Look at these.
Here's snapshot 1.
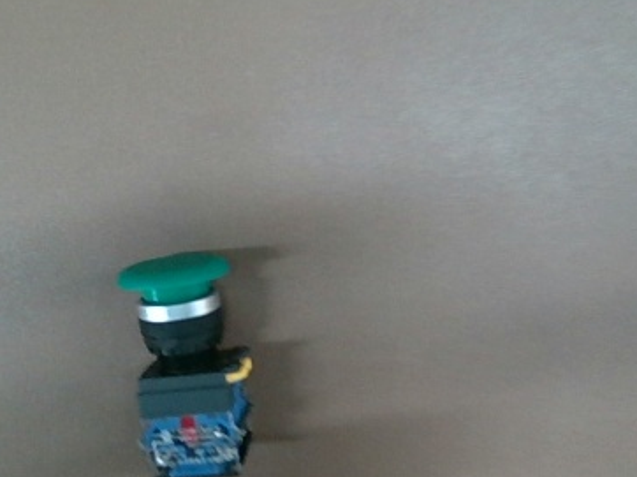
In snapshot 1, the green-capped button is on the left.
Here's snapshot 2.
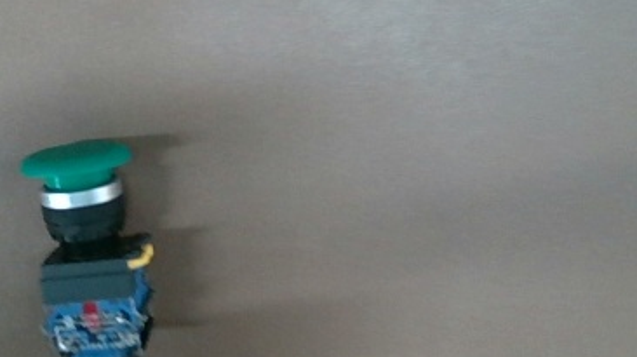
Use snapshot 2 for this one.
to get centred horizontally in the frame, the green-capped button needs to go right.
